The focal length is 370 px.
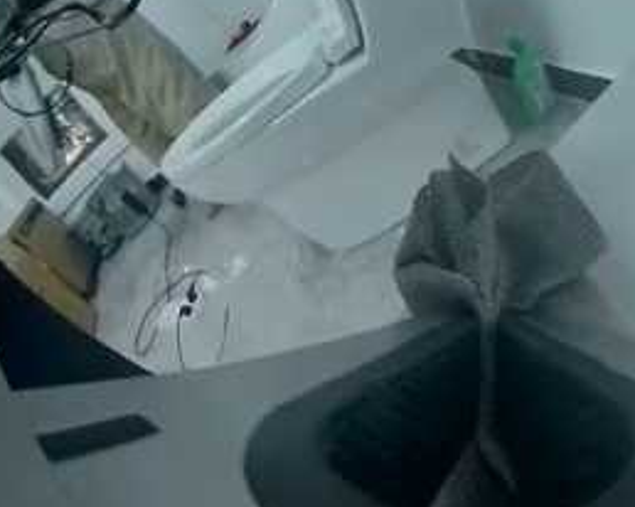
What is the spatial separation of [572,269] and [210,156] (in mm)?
725

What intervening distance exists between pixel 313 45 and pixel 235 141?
0.245 m

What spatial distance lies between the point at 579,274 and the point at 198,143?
789mm

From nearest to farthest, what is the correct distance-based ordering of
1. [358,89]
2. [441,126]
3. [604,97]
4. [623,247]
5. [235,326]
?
1. [623,247]
2. [604,97]
3. [358,89]
4. [441,126]
5. [235,326]

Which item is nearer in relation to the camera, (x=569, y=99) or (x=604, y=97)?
(x=604, y=97)

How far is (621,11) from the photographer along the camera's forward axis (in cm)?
41.1

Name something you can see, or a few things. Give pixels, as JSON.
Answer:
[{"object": "grey cloth", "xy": [493, 232]}]

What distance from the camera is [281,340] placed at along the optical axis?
1007 mm

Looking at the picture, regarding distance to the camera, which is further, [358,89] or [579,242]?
[358,89]

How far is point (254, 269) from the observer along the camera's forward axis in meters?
1.273

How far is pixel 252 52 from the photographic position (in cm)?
166.0

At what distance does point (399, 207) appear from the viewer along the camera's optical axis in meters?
0.907

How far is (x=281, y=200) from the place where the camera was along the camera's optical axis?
929 millimetres

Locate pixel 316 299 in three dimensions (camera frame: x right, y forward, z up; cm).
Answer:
(-0.4, 100.0, -11.2)

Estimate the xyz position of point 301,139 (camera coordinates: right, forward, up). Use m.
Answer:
(-0.039, 0.745, 0.218)

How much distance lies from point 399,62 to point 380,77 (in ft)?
0.155

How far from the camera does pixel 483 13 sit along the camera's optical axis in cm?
82.3

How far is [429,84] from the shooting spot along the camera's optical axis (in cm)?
71.1
